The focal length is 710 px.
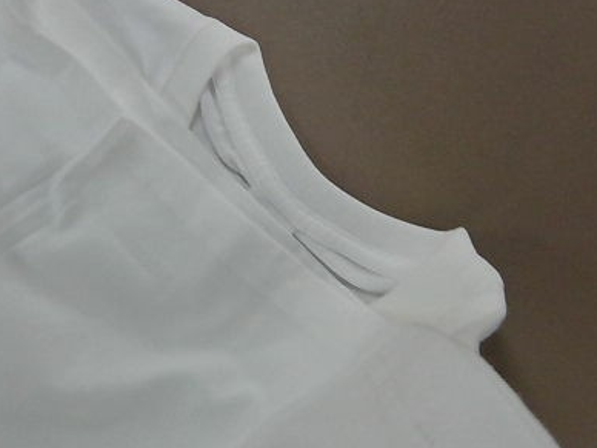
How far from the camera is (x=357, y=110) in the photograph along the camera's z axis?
1.125 ft

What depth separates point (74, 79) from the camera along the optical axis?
352 millimetres

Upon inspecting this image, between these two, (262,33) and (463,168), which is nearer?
(463,168)

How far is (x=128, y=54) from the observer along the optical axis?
1.163ft

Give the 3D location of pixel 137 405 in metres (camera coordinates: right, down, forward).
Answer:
(-0.071, 0.080, 0.320)

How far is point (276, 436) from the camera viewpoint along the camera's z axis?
11.51 inches

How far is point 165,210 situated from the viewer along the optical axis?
0.33 m

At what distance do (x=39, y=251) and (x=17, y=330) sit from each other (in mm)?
37

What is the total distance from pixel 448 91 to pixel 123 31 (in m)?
0.17

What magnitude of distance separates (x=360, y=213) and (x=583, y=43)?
13.4 centimetres

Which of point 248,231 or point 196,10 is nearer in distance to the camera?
point 248,231

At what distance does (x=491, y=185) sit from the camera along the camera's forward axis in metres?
0.33

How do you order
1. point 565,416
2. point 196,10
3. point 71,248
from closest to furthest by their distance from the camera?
1. point 565,416
2. point 71,248
3. point 196,10

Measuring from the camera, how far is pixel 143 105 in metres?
0.35

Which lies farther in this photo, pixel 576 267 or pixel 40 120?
pixel 40 120

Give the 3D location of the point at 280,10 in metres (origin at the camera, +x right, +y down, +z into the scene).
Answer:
(-0.009, -0.108, 0.356)

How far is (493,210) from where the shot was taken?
328mm

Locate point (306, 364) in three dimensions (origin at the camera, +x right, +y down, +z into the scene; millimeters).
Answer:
(4, 59, 303)

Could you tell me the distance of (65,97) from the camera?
351 mm

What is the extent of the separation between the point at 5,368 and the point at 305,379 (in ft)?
0.47

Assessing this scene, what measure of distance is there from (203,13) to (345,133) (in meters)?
0.10

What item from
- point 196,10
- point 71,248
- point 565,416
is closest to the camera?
point 565,416

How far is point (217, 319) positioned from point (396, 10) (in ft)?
0.57
